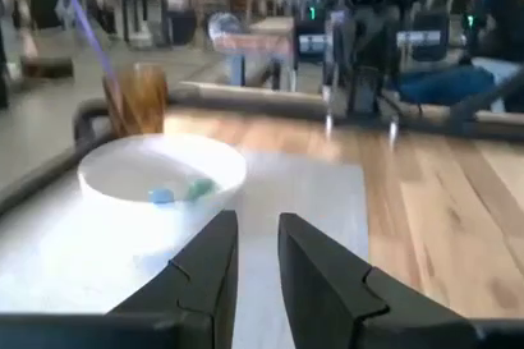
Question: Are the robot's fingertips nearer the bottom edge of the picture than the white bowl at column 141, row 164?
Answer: Yes.

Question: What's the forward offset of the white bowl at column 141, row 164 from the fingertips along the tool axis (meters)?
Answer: 0.327 m ahead.

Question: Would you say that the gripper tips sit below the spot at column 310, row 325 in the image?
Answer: No.

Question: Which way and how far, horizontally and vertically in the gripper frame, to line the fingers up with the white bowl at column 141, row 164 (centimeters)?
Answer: Shift 10.6 cm to the left and 10.1 cm down.

